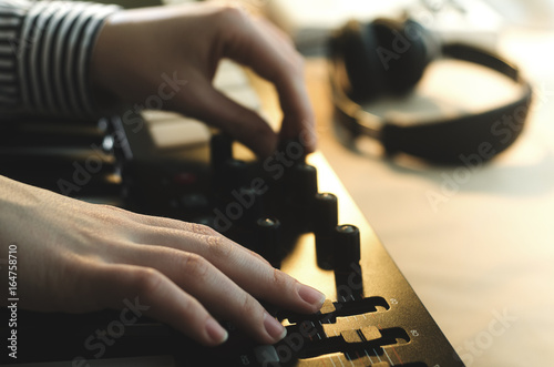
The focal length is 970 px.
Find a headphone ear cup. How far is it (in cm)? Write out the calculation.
Location: (356, 59)
Endpoints: (347, 22), (365, 99)
Size in pixels = sqrt((365 - 347)^2 + (99 - 22)^2) = 79 px
True size ≈ 6.9 cm
Distance = focal length * true size / size in pixels = 970 * 6.9 / 79 = 84.7 cm
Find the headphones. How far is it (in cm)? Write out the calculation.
Location: (398, 74)
Endpoints: (329, 52), (515, 139)
Size in pixels = sqrt((515 - 329)^2 + (139 - 52)^2) = 205 px
True size ≈ 17.8 cm
Distance = focal length * true size / size in pixels = 970 * 17.8 / 205 = 84.2 cm
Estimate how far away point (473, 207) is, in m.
0.728
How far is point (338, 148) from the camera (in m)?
0.814
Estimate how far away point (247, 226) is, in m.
0.616
